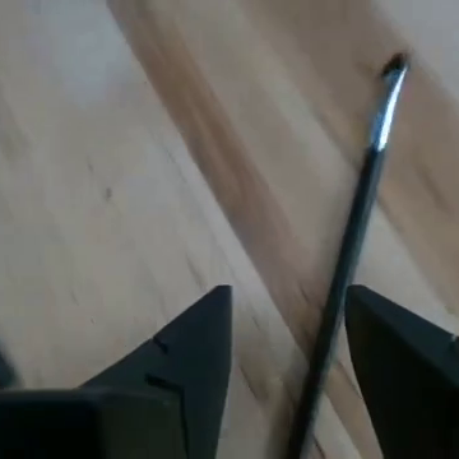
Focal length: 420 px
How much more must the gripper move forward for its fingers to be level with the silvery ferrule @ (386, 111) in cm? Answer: Approximately 4.7 centimetres.
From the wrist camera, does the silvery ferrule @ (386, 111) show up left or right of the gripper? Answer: Right.
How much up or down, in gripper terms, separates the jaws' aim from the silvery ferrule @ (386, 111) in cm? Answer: Up: 4.4 centimetres.
